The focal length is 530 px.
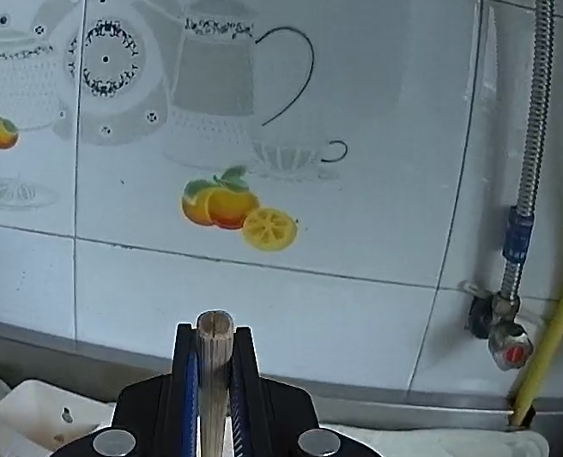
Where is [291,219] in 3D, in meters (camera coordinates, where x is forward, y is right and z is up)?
(0.445, 0.008, 0.007)

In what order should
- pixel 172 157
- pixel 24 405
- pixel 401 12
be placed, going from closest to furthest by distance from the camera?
pixel 24 405
pixel 401 12
pixel 172 157

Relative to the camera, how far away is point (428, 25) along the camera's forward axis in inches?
15.49

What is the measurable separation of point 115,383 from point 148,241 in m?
0.145

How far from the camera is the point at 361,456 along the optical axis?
7.8 cm

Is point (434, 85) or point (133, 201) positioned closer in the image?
point (434, 85)

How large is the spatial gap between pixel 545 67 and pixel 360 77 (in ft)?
0.492

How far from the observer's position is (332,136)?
423 millimetres

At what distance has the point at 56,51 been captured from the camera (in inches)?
16.12

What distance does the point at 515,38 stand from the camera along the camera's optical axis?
0.391m

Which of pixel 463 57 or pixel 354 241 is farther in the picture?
pixel 354 241

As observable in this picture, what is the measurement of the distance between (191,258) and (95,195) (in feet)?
0.336

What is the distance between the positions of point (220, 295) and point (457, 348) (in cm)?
22.8

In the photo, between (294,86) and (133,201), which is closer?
(294,86)

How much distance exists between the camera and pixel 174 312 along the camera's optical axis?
1.562 feet

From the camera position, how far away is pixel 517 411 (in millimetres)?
469

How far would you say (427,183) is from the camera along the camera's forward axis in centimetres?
43.0

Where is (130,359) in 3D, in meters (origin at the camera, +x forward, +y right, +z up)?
(0.480, -0.142, -0.127)

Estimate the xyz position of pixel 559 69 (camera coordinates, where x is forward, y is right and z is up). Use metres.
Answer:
(0.395, 0.243, 0.131)

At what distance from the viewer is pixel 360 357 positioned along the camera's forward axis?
480mm

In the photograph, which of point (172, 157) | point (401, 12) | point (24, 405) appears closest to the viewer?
point (24, 405)

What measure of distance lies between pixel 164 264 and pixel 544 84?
1.158 ft

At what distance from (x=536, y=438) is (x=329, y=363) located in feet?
0.764
